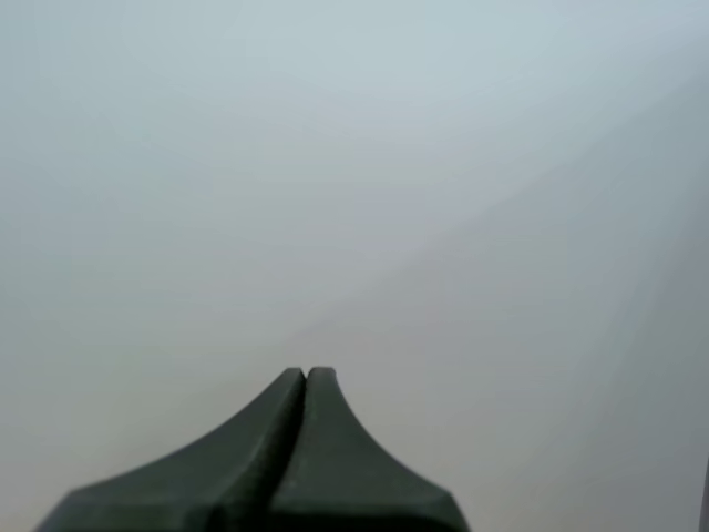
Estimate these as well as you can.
**Looking at this photo, what's the depth of the spot at (359, 87)?**
44.5 centimetres

**How far does the spot at (102, 183) lie from the point of view of this shot?**
45.2 centimetres

**Can you tell if the spot at (433, 63) is more than 20 centimetres away from the camera?**
yep

**Estimate the distance between the camera and the spot at (471, 297).**
46.2 centimetres

**Depth estimate for the spot at (65, 299), please.**
46.2 centimetres

**Find the depth of the spot at (76, 181).**
45.2 centimetres

